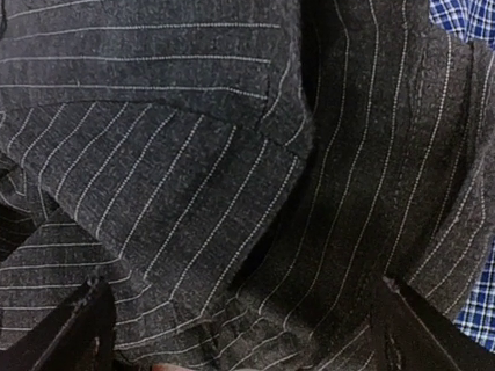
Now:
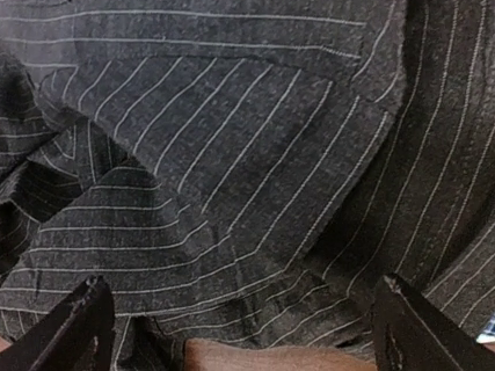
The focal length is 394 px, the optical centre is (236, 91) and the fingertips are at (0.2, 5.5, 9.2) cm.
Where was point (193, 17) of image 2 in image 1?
[102, 62]
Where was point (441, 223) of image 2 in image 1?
[374, 258]
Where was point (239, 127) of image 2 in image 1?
[144, 177]
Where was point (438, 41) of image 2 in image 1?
[361, 68]
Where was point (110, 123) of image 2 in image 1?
[34, 170]
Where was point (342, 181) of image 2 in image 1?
[250, 230]
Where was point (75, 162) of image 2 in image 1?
[27, 200]
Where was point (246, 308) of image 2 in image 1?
[204, 333]
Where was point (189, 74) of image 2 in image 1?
[103, 120]
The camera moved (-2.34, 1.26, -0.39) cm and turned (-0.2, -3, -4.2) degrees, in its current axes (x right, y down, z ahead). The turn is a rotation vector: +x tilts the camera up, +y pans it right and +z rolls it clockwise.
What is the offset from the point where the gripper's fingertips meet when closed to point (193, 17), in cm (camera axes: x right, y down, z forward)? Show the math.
Same point in image 1: (102, 62)
Lens distortion: small
With the camera's turn undone = (102, 62) rotated by (0.2, 3, 4.2) degrees = (127, 52)
Parallax in x = 127 − 193 = -66 px
Pixels from centre = 127 − 236 = -109 px
Depth = (focal length × move right − pixels from centre × move ahead) ÷ parallax = (394 × (-2.34) − (-109) × (-0.39)) ÷ (-66) = (-921.96 − 42.51) ÷ (-66) = -964.47 ÷ (-66) = 14.6 cm
Right of the camera = (x − centre x) × depth ÷ focal length = (193 − 236) × 14.6 ÷ 394 = -1.6 cm
Down from the camera = (y − centre y) × depth ÷ focal length = (17 − 91) × 14.6 ÷ 394 = -2.7 cm
From the fingertips = (right, down, depth) − fingertips = (-1.6, -2.7, 14.6) − (0.2, 5.5, 9.2) = (-1.8, -8.2, 5.4) cm
Between the fingers? no
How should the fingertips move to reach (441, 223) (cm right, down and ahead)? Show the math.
Same point in image 1: (374, 258)
Lens distortion: too large to triangulate
Depth by eye ≈ 11.7 cm
Right of the camera ≈ 7.0 cm
Down from the camera ≈ 4.5 cm
From the fingertips = (right, down, depth) − fingertips = (7.0, 4.5, 11.7) − (0.2, 5.5, 9.2) = (6.8, -1.0, 2.5) cm
Between the fingers? no
